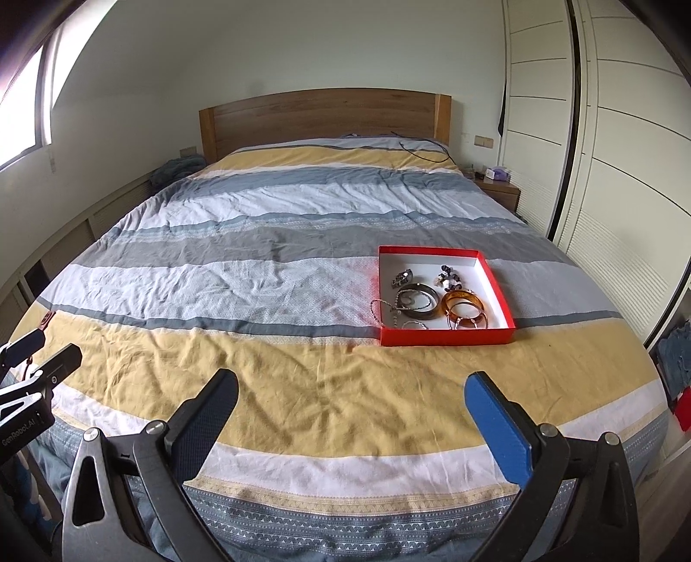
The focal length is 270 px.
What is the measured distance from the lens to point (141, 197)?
1443mm

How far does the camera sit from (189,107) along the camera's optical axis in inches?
55.17

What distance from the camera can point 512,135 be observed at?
1.473m

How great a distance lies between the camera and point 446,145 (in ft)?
5.345

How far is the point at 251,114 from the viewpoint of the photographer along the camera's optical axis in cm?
149.9

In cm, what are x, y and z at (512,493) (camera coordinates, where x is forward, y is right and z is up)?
(18.1, 16.9, -20.8)

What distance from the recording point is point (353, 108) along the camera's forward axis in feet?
4.978

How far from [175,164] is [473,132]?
2340mm

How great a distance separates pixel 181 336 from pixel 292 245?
31.7 cm

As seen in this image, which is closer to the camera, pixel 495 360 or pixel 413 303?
pixel 495 360

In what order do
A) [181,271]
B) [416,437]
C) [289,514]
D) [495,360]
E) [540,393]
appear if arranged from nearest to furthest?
[289,514], [416,437], [540,393], [495,360], [181,271]

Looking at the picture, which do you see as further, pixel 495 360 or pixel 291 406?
pixel 495 360

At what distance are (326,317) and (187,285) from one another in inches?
12.04

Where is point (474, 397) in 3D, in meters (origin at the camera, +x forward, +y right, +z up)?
(0.097, 0.051, -0.043)

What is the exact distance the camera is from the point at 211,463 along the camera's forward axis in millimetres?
219

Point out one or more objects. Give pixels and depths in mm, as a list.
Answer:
- box [447, 336]: 350 mm

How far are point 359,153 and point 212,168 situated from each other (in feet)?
2.964

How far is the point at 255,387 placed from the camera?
306 mm
